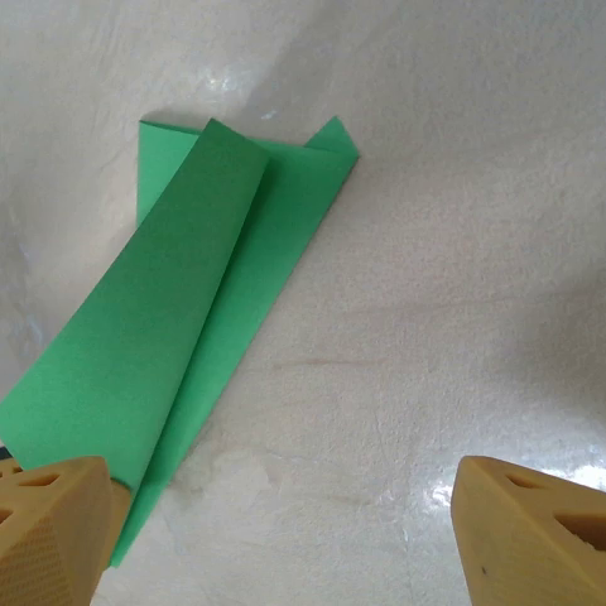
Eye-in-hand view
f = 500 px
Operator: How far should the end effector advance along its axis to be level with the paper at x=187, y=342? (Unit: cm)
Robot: 5.3 cm.
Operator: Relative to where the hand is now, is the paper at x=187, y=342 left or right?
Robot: Left.
